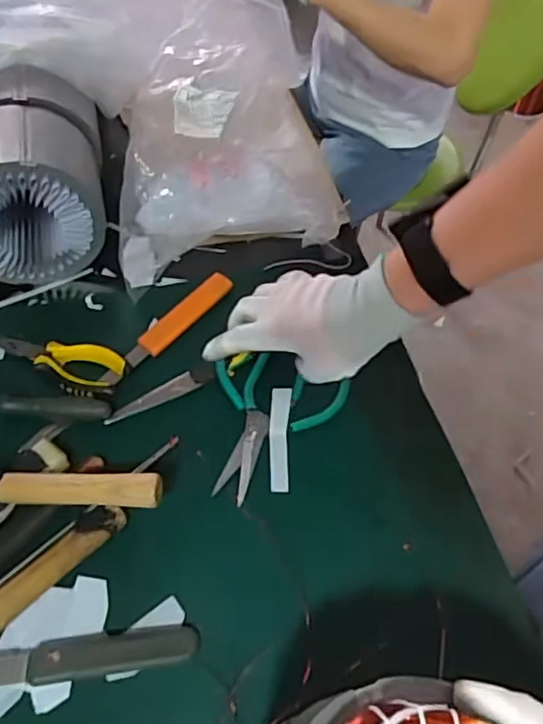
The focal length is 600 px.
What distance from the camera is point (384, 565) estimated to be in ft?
1.704

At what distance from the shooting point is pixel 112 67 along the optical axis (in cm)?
74.4

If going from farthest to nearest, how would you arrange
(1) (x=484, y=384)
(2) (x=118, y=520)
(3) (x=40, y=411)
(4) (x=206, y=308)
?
1. (1) (x=484, y=384)
2. (4) (x=206, y=308)
3. (3) (x=40, y=411)
4. (2) (x=118, y=520)

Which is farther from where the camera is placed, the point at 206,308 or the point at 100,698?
the point at 206,308

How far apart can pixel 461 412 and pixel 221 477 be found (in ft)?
3.790

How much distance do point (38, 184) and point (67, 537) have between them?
0.334 m

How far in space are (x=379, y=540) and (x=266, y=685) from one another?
0.488 ft

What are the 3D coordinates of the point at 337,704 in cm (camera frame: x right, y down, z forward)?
(3.4, 18.0, 32.7)

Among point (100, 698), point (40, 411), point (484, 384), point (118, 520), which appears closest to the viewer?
point (100, 698)

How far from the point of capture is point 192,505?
0.526 metres

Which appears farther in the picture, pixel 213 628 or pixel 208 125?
pixel 208 125

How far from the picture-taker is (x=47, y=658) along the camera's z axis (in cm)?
44.0

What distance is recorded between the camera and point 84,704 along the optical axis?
44.6cm

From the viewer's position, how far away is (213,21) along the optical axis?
0.640 metres

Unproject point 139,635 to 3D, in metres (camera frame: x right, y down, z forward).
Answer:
(-0.101, 0.208, 0.467)

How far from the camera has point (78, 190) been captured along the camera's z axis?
0.598m

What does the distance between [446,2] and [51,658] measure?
1.000m

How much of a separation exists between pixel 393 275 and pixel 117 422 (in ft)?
0.937

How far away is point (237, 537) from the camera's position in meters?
0.519

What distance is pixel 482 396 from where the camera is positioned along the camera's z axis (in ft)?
5.226

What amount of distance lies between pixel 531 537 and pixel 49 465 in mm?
1138

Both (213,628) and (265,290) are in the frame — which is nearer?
(213,628)

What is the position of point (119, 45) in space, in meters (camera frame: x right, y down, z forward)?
(-0.187, -0.389, 0.720)
